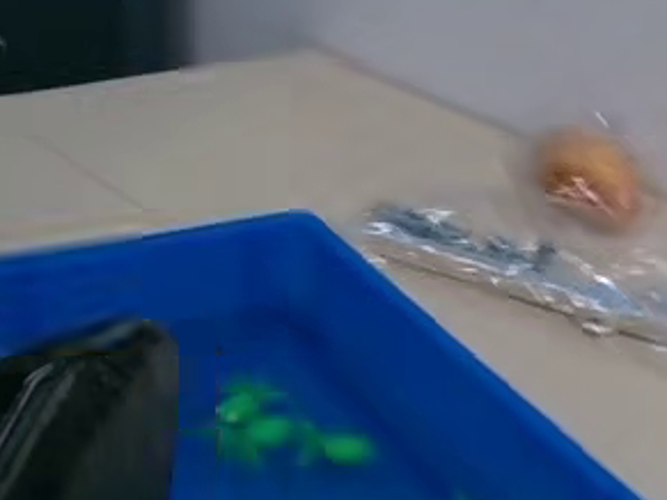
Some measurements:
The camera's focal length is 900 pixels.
**Depth to the spot at (397, 400), please. Report lengths in inches. Answer in a sentence.**
Relative to the camera, the spot at (397, 400) sits at a depth of 16.6 inches.

**How far is the spot at (33, 441) from the spot at (459, 131) in inches? Answer in a sentence.**
A string stretched from the spot at (33, 441) to the spot at (459, 131) would measure 31.1 inches.

**At what distance from the camera does the spot at (379, 76) appear in inches? Answer in a sentence.**
In camera coordinates, the spot at (379, 76) has a depth of 37.0 inches.

**what depth is the spot at (610, 111) at
Report lengths in inches. Answer in a sentence.**
The spot at (610, 111) has a depth from the camera of 30.4 inches.

**What distance is the spot at (459, 131) from the camera at in inches? Answer in a sentence.**
The camera's distance to the spot at (459, 131) comes out to 33.0 inches.

